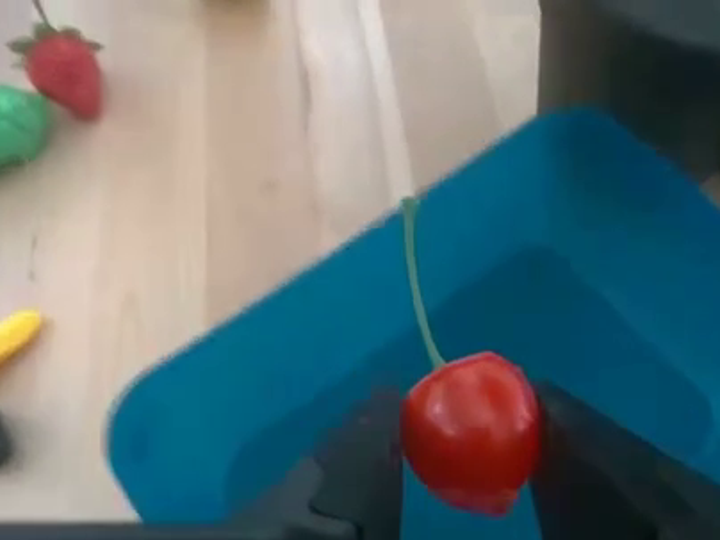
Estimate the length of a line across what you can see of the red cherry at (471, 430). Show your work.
Actual size ≈ 2.6 cm
Opposite edges: (471, 355), (471, 510)
Apparent size = 510 - 355 = 155 px
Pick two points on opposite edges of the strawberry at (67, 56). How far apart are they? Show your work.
Actual size ≈ 3.3 cm
Opposite edges: (41, 93), (83, 35)
Apparent size = √((83 - 41)² + (93 - 35)²) = 72 px
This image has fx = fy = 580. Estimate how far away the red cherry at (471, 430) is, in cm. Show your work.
Distance = focal length · actual size / apparent size = 580 · 2.6 / 155 = 9.7 cm
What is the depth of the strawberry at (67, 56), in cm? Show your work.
Distance = focal length · actual size / apparent size = 580 · 3.3 / 72 = 26.6 cm
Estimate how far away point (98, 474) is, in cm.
21.3
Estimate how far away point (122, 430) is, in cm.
15.1
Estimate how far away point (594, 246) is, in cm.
24.2
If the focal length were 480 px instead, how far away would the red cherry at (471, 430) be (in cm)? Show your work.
Distance = focal length · actual size / apparent size = 480 · 2.6 / 155 = 8.1 cm
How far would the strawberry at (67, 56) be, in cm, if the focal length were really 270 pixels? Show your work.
Distance = focal length · actual size / apparent size = 270 · 3.3 / 72 = 12.4 cm
